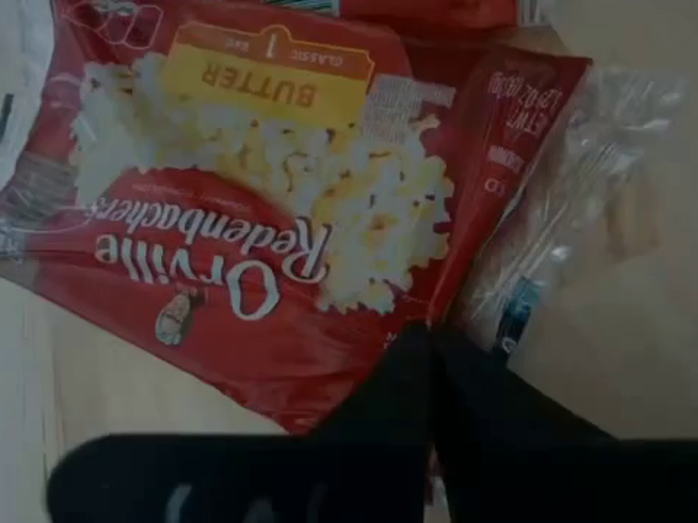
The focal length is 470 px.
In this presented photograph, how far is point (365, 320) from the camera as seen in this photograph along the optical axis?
0.332ft

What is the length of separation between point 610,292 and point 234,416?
0.292ft

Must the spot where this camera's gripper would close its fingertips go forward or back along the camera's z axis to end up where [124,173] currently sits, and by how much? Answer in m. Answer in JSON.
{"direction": "forward", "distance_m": 0.020}

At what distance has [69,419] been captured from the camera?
0.138m

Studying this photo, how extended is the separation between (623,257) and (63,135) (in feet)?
0.478

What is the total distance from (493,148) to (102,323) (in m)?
0.102

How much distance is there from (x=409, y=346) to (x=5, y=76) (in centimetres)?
18.7

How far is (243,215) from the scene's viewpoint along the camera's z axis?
11.5cm

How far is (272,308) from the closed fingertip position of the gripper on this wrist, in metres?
0.038

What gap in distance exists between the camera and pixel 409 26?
0.109 meters

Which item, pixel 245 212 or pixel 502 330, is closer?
pixel 502 330

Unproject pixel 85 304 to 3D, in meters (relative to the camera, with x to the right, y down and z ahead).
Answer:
(-0.066, 0.011, 0.125)

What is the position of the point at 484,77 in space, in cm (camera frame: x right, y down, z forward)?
(2.8, -3.8, 9.6)

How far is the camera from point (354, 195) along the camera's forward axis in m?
0.106

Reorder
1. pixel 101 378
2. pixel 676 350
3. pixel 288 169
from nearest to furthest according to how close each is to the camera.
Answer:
pixel 676 350 → pixel 288 169 → pixel 101 378

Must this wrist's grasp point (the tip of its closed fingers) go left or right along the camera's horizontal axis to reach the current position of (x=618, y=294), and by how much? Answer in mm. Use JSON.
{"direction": "right", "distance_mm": 28}

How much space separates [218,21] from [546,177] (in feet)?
0.311

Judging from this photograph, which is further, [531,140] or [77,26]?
[77,26]

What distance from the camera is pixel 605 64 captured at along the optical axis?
8.8 centimetres

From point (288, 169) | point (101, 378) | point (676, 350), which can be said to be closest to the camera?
point (676, 350)

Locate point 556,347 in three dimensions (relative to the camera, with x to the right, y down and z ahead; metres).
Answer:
(0.038, 0.016, 0.084)

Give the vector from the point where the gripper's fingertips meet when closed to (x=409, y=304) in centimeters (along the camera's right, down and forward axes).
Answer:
(-0.7, -1.1, -1.0)

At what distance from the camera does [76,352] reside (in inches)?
5.57

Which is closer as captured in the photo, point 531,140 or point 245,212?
point 531,140

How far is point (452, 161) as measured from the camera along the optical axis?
97 mm

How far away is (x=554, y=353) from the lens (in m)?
0.084

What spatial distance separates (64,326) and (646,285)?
15.2cm
